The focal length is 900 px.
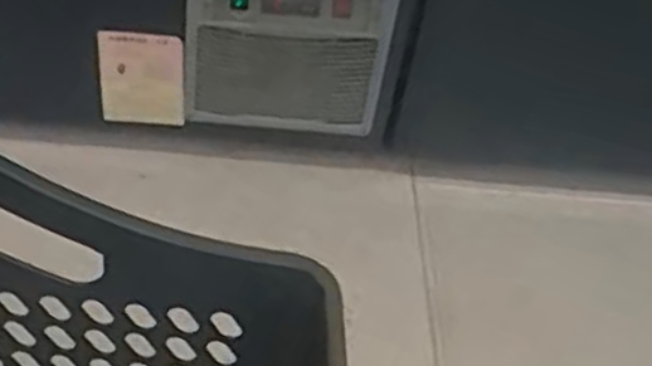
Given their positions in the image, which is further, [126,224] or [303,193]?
[303,193]

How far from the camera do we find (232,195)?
4.463 feet

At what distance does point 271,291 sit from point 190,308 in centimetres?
6.1

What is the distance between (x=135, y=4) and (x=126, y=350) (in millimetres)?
679

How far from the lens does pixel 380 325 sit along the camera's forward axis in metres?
1.211

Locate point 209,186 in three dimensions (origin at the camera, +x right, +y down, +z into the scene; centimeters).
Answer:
(-17.9, 0.6, 136.7)

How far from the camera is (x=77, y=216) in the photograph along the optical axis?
557mm

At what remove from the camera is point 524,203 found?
144.5 centimetres

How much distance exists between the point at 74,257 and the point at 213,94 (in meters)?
0.735

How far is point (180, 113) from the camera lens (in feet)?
4.299

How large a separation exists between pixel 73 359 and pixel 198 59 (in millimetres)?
672

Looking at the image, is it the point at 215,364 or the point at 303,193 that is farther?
the point at 303,193

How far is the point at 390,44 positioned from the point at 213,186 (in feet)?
1.122

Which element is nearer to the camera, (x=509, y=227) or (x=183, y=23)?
(x=183, y=23)

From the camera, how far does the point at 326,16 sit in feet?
4.053

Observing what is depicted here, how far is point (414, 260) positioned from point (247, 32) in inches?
15.77

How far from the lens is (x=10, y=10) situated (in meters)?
1.271

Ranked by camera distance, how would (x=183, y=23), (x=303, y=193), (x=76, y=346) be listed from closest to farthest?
(x=76, y=346) < (x=183, y=23) < (x=303, y=193)

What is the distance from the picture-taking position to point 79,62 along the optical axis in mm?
1291

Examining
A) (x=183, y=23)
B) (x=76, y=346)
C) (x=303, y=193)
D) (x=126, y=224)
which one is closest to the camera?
(x=126, y=224)

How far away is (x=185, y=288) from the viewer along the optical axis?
0.600 m

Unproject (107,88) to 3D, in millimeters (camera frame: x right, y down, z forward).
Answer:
(-326, -141, 1313)

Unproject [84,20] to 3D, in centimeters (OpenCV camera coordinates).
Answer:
(-34.2, -23.1, 123.9)
